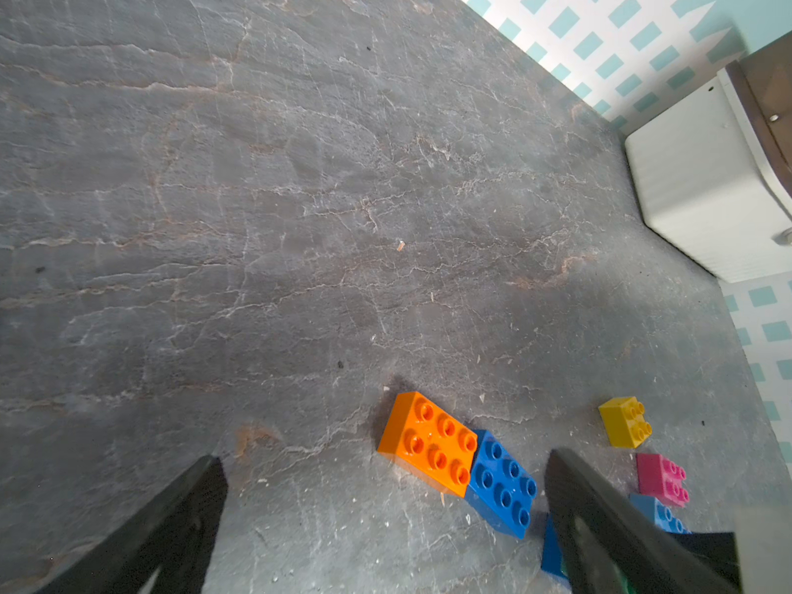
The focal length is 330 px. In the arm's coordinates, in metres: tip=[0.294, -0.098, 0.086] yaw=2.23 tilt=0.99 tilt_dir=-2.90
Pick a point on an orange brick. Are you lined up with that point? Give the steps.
Orange brick: pixel (427, 442)
Spot straight below the gripper: (294, 462)
Gap right in the picture ≈ 0.063 m
Gap up in the picture ≈ 0.008 m
Picture right, in the arm's axes = (cos(yaw), sin(yaw)) = (cos(2.23), sin(2.23)) = (-0.612, 0.790)
Picture up, in the arm's axes = (-sin(yaw), cos(yaw)) = (-0.790, -0.612)
Move = gap right * picture right + gap up * picture up = 0.063 * (-0.612, 0.790) + 0.008 * (-0.790, -0.612) = (-0.045, 0.045) m
Goal = tip + move = (0.294, -0.098) + (-0.045, 0.045) = (0.249, -0.053) m
Distance to move = sqrt((-0.045)^2 + 0.045^2) = 0.064 m
Lined up (within 0.02 m)? 0.064 >= 0.02, so no
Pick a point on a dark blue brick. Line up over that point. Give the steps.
Dark blue brick: pixel (503, 489)
Spot straight below the gripper: (294, 462)
Gap right in the picture ≈ 0.112 m
Gap up in the picture ≈ -0.015 m
Picture right, in the arm's axes = (cos(yaw), sin(yaw)) = (cos(2.23), sin(2.23)) = (-0.612, 0.790)
Picture up, in the arm's axes = (-sin(yaw), cos(yaw)) = (-0.790, -0.612)
Move = gap right * picture right + gap up * picture up = 0.112 * (-0.612, 0.790) + (-0.015) * (-0.790, -0.612) = (-0.057, 0.098) m
Goal = tip + move = (0.294, -0.098) + (-0.057, 0.098) = (0.237, 0.000) m
Distance to move = sqrt((-0.057)^2 + 0.098^2) = 0.113 m
Lined up already (within 0.02 m)? 0.113 >= 0.02, so no
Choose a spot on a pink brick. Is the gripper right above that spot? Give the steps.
Pink brick: pixel (662, 477)
Spot straight below the gripper: (294, 462)
Gap right in the picture ≈ 0.314 m
Gap up in the picture ≈ -0.019 m
Picture right, in the arm's axes = (cos(yaw), sin(yaw)) = (cos(2.23), sin(2.23)) = (-0.612, 0.790)
Picture up, in the arm's axes = (-sin(yaw), cos(yaw)) = (-0.790, -0.612)
Move = gap right * picture right + gap up * picture up = 0.314 * (-0.612, 0.790) + (-0.019) * (-0.790, -0.612) = (-0.177, 0.260) m
Goal = tip + move = (0.294, -0.098) + (-0.177, 0.260) = (0.117, 0.162) m
Distance to move = sqrt((-0.177)^2 + 0.260^2) = 0.315 m
Lined up (within 0.02 m)? 0.315 >= 0.02, so no
